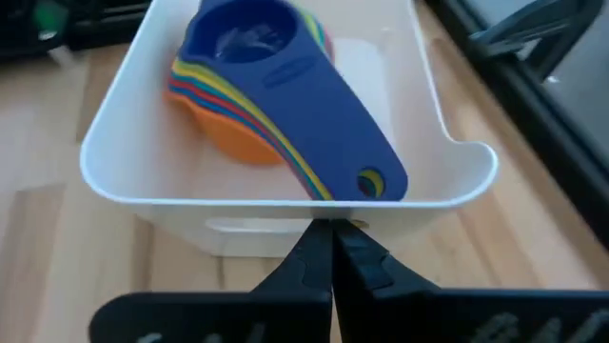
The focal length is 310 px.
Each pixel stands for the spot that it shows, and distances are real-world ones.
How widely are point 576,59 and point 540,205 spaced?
0.417 feet

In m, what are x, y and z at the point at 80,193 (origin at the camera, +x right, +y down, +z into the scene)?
(-0.136, 0.012, 0.188)

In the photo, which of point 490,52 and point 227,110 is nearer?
point 227,110

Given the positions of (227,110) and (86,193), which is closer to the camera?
(227,110)

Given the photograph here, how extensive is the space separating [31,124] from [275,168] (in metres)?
0.184

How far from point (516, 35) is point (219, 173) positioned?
8.88 inches

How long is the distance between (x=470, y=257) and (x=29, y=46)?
12.88 inches

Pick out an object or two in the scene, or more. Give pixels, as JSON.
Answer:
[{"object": "basket", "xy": [286, 204]}]

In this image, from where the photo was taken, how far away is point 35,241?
0.173m

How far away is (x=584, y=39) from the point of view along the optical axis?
0.755ft

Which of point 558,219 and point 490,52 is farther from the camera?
point 490,52

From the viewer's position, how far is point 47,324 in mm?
150

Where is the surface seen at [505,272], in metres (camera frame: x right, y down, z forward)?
(0.105, 0.050, 0.156)

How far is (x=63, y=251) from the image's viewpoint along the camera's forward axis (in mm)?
169

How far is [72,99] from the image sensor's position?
9.03 inches

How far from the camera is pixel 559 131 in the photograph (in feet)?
0.604

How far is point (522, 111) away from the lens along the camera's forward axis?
0.202 metres

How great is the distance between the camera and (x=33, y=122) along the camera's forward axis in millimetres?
219
